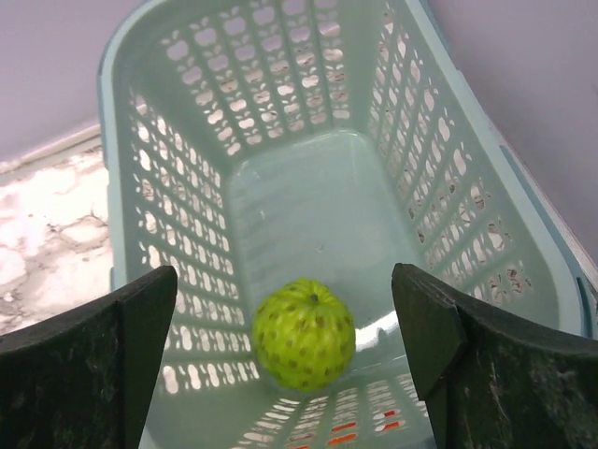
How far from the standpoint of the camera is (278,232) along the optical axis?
0.355 meters

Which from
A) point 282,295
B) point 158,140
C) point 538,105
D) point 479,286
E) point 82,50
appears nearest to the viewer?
point 479,286

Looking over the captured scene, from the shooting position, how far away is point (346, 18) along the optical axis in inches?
10.37

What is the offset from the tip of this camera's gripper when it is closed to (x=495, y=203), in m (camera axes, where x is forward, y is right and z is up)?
(0.027, 0.101, 0.029)

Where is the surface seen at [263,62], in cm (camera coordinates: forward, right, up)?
(28.9, -3.0, 12.9)

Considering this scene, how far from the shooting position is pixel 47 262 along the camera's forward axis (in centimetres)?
38.7

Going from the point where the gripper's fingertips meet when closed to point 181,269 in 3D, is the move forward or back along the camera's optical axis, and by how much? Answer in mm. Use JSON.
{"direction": "forward", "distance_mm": 84}

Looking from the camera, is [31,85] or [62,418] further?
[31,85]

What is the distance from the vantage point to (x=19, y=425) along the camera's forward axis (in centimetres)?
6.5

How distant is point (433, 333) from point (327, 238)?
23.8 cm

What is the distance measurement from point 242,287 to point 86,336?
25.2 centimetres

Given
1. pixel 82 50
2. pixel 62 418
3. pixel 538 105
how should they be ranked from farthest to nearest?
pixel 82 50 > pixel 538 105 > pixel 62 418

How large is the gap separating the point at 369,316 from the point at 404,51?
204 mm

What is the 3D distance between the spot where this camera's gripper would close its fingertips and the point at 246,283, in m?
0.200

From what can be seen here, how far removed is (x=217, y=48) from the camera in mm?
269

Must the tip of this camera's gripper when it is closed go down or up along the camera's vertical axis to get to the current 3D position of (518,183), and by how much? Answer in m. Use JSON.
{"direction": "up", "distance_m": 0.037}

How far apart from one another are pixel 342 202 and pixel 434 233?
102mm

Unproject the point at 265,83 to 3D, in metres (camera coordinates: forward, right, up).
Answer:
(0.306, -0.029, 0.119)

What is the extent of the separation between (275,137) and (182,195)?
133mm

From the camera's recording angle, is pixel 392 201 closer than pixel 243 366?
No

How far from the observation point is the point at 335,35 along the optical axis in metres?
0.278

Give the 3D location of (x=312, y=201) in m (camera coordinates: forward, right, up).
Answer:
(0.360, 0.012, 0.024)

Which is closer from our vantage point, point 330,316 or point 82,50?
point 330,316

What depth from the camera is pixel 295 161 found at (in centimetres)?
37.9

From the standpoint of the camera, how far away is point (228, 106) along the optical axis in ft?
1.032

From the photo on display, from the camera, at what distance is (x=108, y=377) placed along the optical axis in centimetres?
9.5

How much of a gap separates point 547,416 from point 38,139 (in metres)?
0.551
